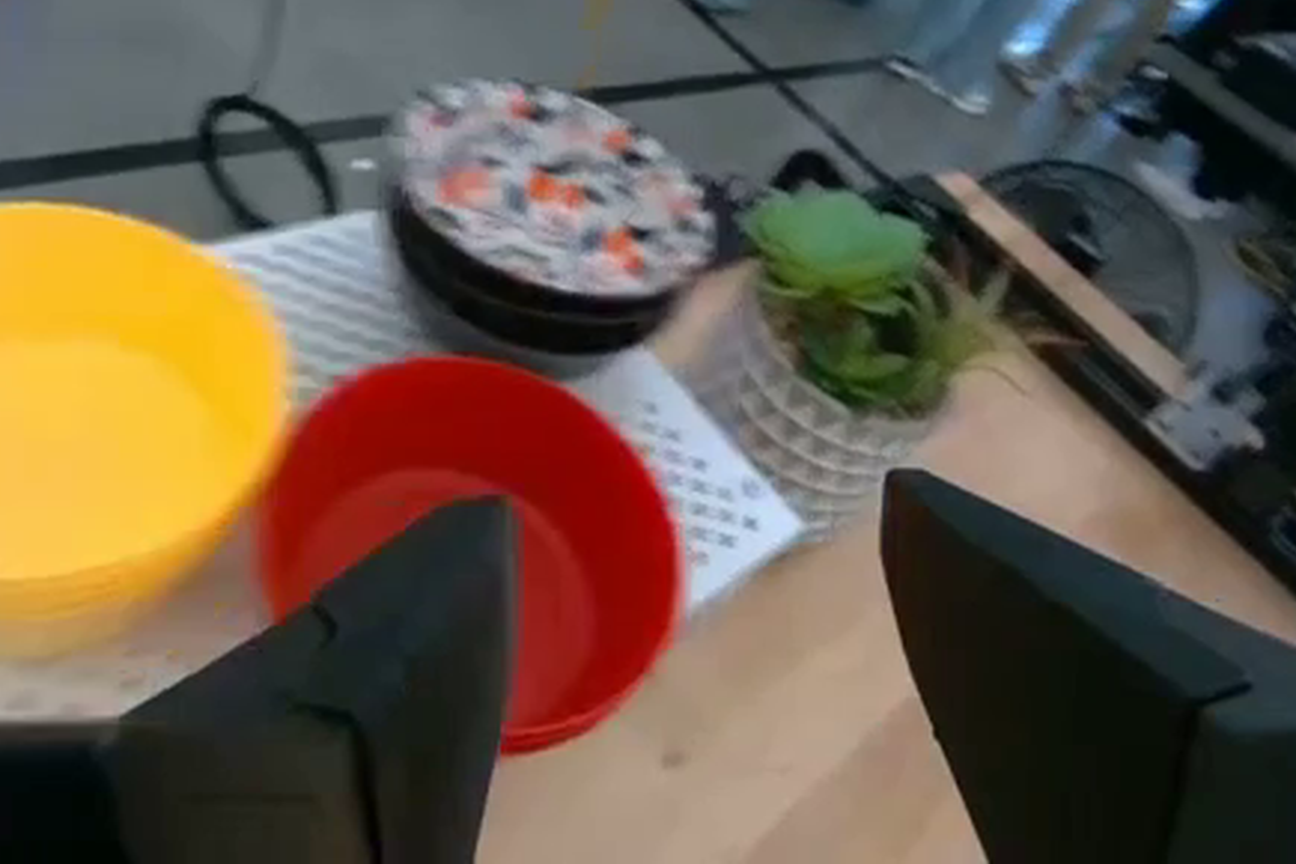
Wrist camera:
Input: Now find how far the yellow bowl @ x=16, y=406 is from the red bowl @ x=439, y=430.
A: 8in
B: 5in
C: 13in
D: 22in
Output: B: 5in
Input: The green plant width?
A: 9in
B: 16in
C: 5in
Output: C: 5in
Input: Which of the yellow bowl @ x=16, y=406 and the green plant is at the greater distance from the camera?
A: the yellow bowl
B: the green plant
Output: B: the green plant
